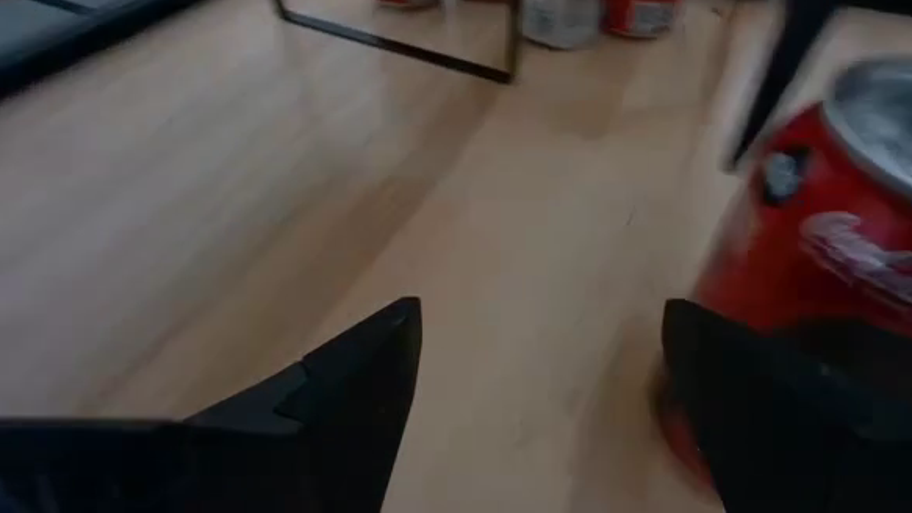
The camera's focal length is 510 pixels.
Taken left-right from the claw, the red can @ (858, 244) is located 0.054 m to the right.
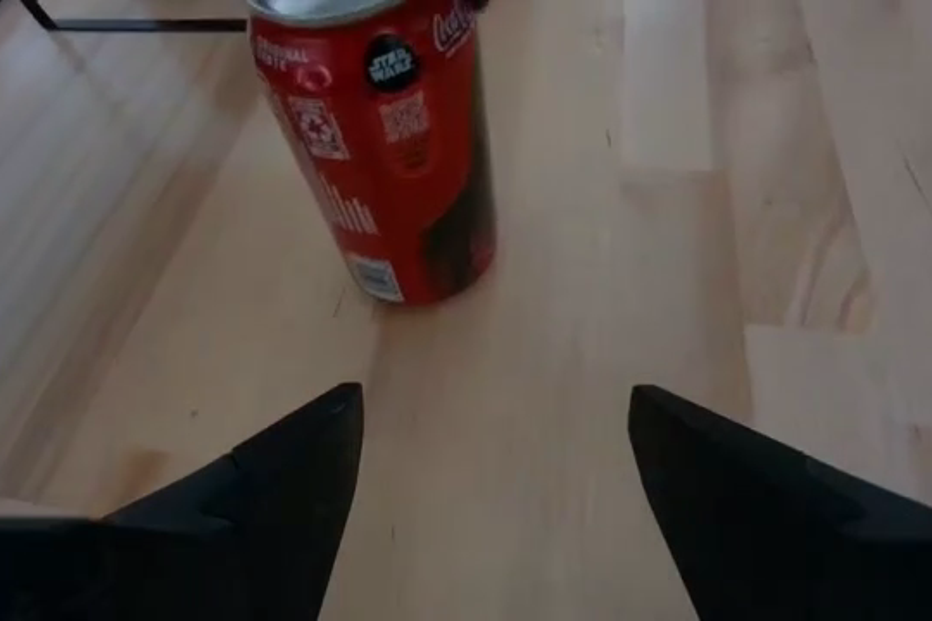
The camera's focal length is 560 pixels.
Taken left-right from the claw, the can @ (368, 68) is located 0.031 m to the left.
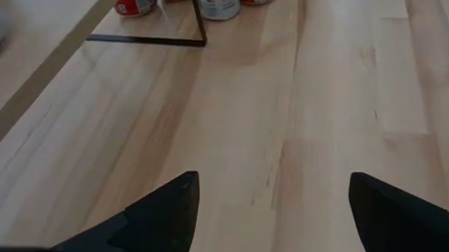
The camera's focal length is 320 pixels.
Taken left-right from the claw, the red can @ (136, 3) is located 0.169 m to the left.
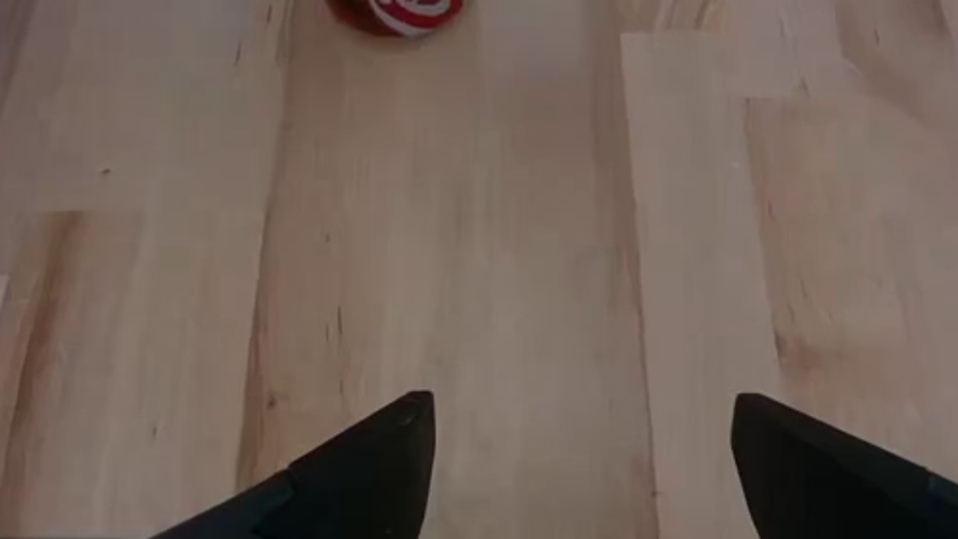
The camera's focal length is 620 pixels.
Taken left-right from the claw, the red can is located 0.065 m to the left.
